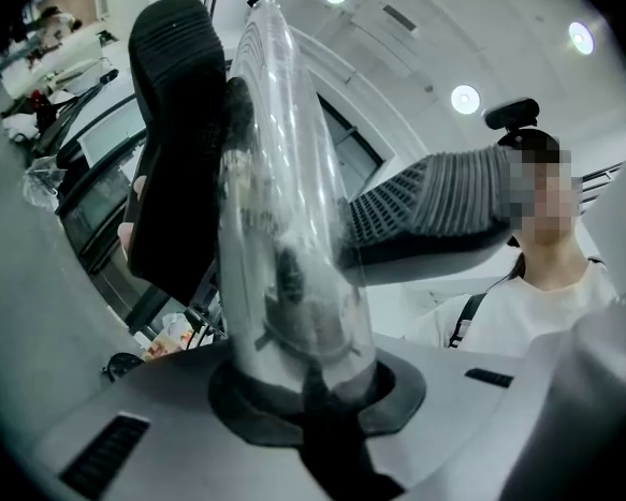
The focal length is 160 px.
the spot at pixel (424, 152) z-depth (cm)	257.7
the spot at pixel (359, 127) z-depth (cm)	278.2
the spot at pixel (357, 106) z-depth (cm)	260.1
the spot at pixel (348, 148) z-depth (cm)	280.5
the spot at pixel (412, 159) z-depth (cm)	280.1
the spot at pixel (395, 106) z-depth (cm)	230.2
